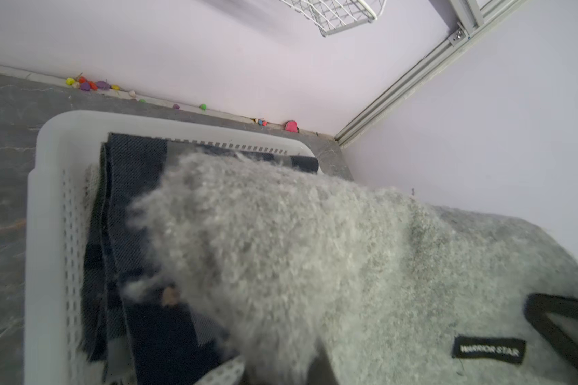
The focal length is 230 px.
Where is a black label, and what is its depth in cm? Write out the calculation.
Pixel: (504, 350)
Endpoints: (453, 345), (524, 352)
Apparent span = sqrt((524 - 453)**2 + (352 - 345)**2) = 71 px
Physical span ~ 5.5 cm
Depth = focal length * physical span / apparent span = 230 * 5.5 / 71 = 17.8 cm
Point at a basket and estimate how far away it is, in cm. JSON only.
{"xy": [58, 371], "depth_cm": 14.5}
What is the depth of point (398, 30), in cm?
46.1
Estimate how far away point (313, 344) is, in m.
0.068
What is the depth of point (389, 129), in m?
0.639
